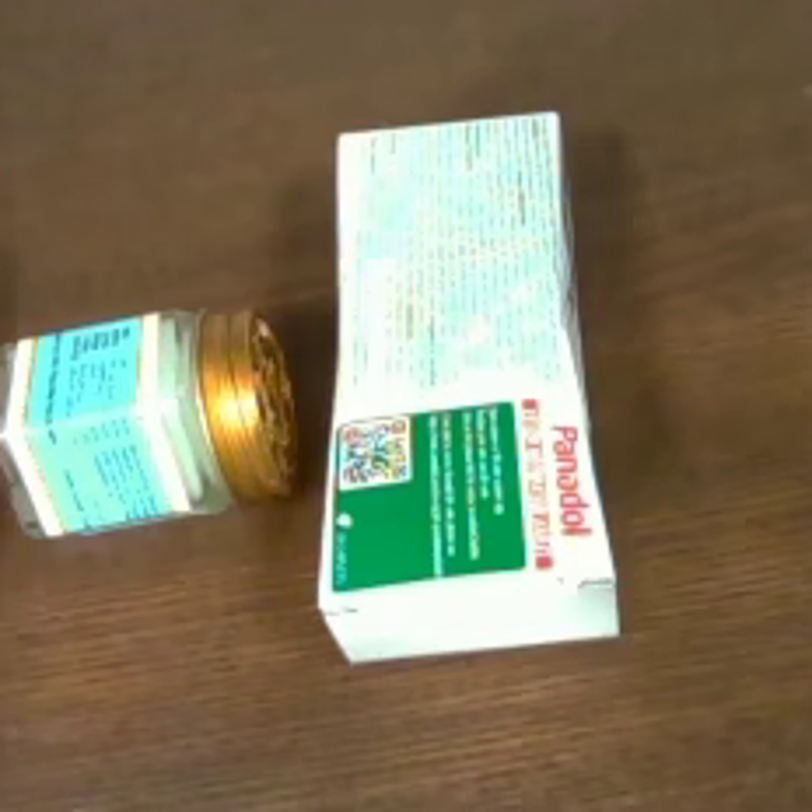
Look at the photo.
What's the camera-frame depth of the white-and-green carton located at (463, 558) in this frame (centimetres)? 19.7 centimetres
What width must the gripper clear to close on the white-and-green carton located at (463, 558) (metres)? 0.046 metres
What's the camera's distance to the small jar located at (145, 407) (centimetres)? 21.2 centimetres
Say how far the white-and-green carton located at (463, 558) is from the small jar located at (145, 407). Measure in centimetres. 6.7 centimetres
